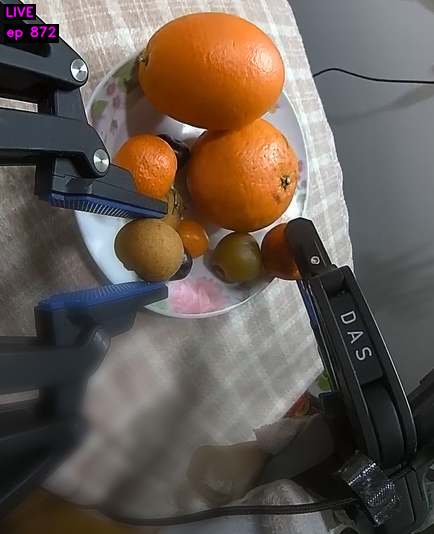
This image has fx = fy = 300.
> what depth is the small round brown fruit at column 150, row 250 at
Around 10.9 cm
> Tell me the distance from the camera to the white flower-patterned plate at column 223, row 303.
Around 19.9 cm
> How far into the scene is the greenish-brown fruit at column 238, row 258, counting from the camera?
Around 18.5 cm
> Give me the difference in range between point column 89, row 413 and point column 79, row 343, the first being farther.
Around 10.4 cm
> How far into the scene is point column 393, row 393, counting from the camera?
Around 8.4 cm
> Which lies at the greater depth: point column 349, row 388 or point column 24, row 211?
Point column 24, row 211
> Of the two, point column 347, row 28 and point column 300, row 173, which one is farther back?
Point column 347, row 28
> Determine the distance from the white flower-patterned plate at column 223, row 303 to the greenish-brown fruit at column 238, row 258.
Around 3.4 cm
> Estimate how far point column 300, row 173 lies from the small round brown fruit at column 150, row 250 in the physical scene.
Around 16.2 cm
